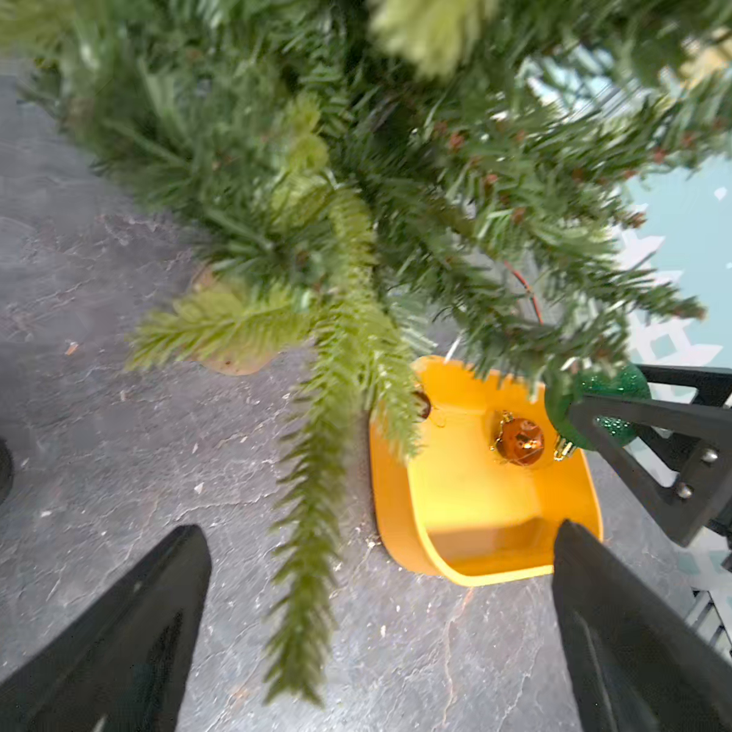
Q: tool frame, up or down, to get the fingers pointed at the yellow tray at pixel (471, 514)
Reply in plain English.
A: Go down.
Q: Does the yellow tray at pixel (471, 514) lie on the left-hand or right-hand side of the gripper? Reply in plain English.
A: right
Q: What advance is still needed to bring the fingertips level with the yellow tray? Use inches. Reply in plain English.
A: Around 8.8 in to go.
